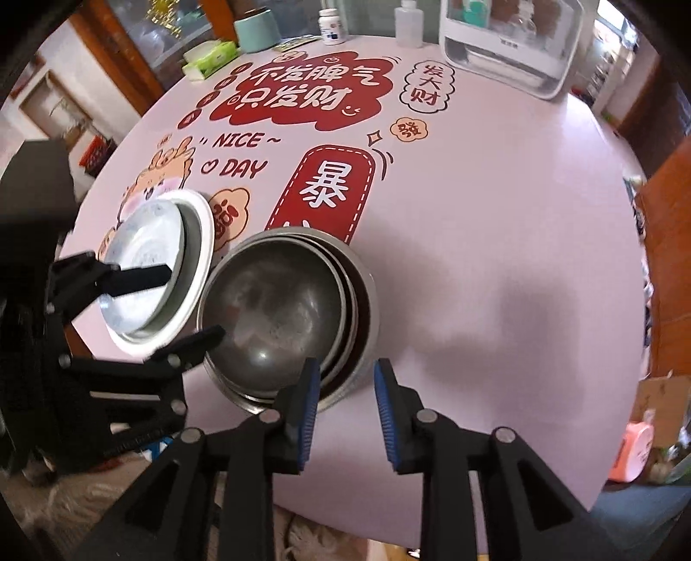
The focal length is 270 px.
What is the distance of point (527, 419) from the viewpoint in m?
0.19

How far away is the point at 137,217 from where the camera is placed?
0.906 ft

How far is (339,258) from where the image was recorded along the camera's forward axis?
187mm

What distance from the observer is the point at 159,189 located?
0.33 m

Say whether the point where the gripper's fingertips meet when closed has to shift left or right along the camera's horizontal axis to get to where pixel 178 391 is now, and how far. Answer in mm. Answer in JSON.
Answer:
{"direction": "left", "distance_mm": 83}

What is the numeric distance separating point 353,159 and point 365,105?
125 mm

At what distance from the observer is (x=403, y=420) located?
80 millimetres

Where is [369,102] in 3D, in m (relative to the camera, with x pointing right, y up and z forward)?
(0.034, 0.293, 0.319)

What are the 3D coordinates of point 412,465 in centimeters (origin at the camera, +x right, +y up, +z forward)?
(2.0, -5.0, 6.5)

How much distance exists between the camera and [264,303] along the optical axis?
18.4 centimetres

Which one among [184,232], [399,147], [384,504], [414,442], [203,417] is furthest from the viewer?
[399,147]

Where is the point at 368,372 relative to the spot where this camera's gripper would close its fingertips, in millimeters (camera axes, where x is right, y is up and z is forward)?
(18, -30, 97)

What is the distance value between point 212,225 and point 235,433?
258mm

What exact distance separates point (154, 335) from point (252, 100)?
16.61 inches

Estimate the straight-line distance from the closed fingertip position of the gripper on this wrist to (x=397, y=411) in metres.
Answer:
0.05

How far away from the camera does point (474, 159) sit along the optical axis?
27.2 cm

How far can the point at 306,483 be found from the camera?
20.4 cm

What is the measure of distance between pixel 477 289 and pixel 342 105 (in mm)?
325

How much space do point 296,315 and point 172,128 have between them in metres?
0.54

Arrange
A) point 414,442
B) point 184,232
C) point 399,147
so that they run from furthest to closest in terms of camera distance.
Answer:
point 399,147 → point 184,232 → point 414,442

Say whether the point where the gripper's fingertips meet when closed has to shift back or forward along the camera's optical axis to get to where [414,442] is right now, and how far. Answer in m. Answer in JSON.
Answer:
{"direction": "back", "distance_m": 0.058}

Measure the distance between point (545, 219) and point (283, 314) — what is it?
31.0 cm

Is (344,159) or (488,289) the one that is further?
(344,159)

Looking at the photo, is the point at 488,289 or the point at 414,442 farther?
the point at 488,289

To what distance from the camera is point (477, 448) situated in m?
0.07

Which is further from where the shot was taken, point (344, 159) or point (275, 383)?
point (344, 159)

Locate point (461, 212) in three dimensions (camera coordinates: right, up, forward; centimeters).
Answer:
(12.3, 9.1, 25.4)
